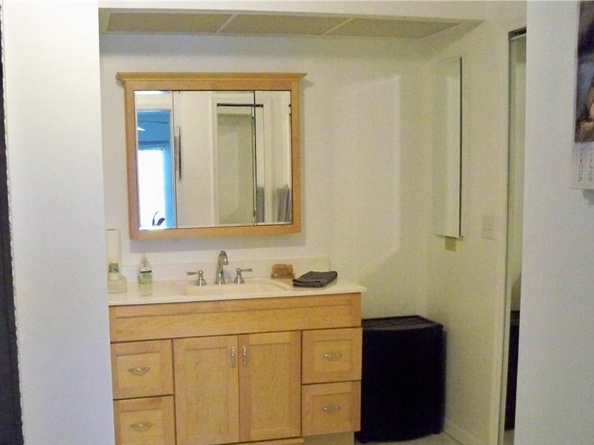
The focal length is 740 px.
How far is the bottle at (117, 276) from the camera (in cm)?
357.5
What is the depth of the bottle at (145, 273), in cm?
342.1
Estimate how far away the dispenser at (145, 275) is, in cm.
342.1
